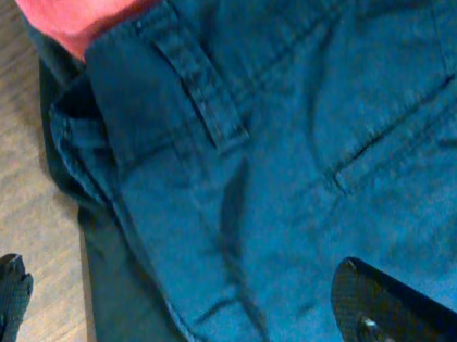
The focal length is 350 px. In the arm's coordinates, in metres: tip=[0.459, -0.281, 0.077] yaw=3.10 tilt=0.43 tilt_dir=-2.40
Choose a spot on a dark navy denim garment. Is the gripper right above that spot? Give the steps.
Dark navy denim garment: pixel (293, 117)
Going straight down, the gripper lands at: (146, 223)
Offset right in the image ≈ 0.053 m
Offset up in the image ≈ 0.041 m
Image right, in the arm's axes = (cos(yaw), sin(yaw)) = (cos(3.10), sin(3.10)) = (-0.999, 0.042)
Image up, in the arm's axes = (-sin(yaw), cos(yaw)) = (-0.042, -0.999)
Move = offset right × image right + offset up × image up = 0.053 × (-0.999, 0.042) + 0.041 × (-0.042, -0.999) = (-0.055, -0.039) m
New position = tip + move = (0.459, -0.281) + (-0.055, -0.039) = (0.404, -0.320) m
Length of the move = √((-0.055)² + (-0.039)²) = 0.067 m
Lined up (within 0.02 m)? 0.067 ≥ 0.02, so no
